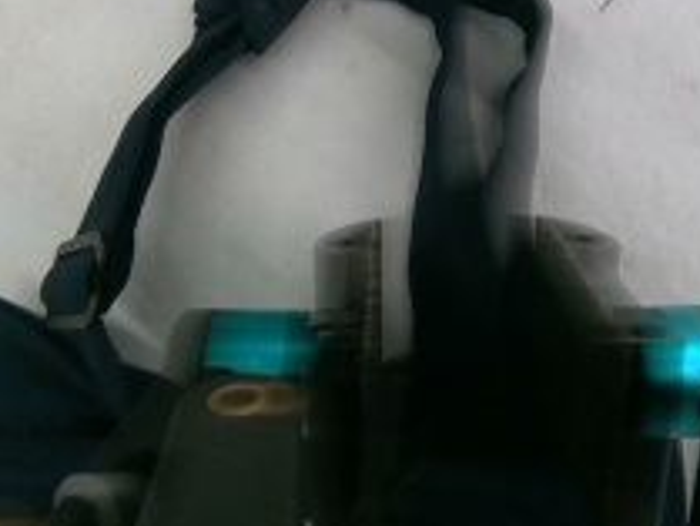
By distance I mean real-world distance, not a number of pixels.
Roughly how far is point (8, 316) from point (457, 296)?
2.69 inches

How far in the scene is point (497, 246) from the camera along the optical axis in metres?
0.092

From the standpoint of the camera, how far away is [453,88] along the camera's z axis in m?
0.097

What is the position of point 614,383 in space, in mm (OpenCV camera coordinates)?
(27, 12, 73)

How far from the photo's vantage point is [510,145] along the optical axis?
0.324 feet

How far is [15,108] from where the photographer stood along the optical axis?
13.5 cm

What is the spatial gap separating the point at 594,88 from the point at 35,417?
0.325 ft

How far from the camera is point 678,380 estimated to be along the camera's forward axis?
0.071m

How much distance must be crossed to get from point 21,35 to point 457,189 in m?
0.092

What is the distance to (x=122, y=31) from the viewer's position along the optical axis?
134 mm

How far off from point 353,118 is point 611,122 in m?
0.043

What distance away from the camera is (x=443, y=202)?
9.3 cm

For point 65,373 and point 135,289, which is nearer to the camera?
point 65,373

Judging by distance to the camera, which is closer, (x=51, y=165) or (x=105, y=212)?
(x=105, y=212)

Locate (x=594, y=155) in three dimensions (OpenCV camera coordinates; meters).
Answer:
(0.040, -0.017, 0.117)

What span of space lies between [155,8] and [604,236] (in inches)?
3.48

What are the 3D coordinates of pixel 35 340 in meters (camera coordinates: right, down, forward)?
(-0.044, 0.011, 0.105)

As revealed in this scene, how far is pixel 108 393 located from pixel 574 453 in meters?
0.061

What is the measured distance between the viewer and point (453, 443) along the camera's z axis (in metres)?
0.088

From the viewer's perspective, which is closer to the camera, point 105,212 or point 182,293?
point 105,212

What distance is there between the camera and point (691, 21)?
0.117m
